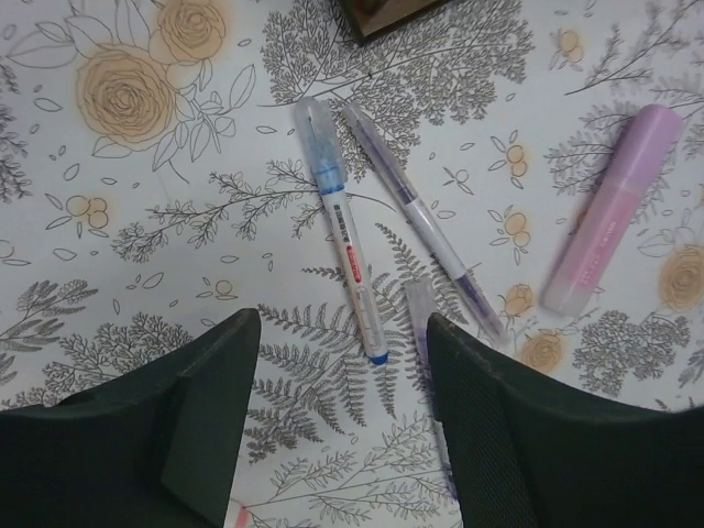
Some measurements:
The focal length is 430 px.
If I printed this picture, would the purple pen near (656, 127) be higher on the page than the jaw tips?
yes
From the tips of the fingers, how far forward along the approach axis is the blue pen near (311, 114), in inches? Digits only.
3.6
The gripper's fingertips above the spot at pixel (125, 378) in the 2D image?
yes
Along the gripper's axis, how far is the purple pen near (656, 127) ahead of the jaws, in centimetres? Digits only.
11.3
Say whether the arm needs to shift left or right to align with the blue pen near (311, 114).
left
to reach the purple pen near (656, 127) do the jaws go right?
yes
